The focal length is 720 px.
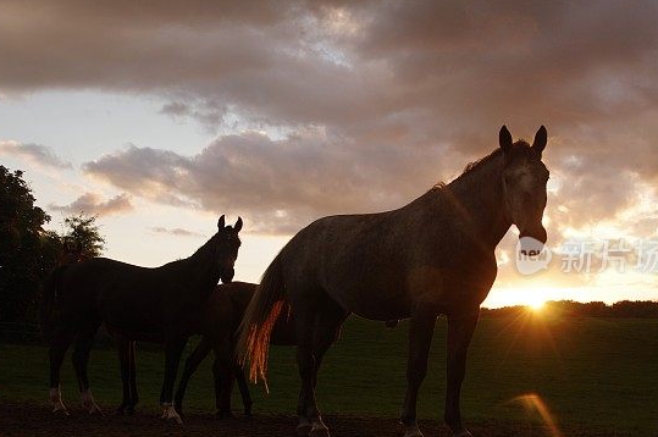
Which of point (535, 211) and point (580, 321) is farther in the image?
point (580, 321)

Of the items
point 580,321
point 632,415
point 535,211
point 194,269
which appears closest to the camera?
point 535,211

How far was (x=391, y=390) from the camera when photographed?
23977mm

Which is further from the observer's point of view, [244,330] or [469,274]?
[244,330]

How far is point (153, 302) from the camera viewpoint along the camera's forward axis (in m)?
13.2

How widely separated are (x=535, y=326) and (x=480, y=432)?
39.3 meters

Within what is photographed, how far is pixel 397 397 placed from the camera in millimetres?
21597

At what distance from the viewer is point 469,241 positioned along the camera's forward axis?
922 centimetres

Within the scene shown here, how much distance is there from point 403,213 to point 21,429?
20.9 ft

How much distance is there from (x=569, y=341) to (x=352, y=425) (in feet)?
110

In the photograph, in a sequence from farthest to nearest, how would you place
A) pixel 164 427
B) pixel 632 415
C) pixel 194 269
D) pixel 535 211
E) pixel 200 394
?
pixel 200 394 > pixel 632 415 > pixel 194 269 > pixel 164 427 > pixel 535 211

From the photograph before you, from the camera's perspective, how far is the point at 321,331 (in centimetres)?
1134

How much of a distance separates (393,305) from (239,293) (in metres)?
5.86

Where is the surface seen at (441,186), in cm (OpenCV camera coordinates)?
(155, -44, 1013)

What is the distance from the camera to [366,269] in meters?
10.1

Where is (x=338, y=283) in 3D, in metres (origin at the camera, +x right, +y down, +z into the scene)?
(0.14, 0.94, 10.40)

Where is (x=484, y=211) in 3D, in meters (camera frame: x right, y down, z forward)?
(1.96, -0.08, 9.27)

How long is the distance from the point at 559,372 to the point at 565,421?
54.7 feet

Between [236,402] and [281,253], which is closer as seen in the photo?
[281,253]

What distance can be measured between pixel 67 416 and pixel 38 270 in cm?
3514

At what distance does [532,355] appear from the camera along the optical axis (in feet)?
121

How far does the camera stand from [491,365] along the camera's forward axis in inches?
1294

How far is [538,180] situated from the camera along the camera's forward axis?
8.65 meters
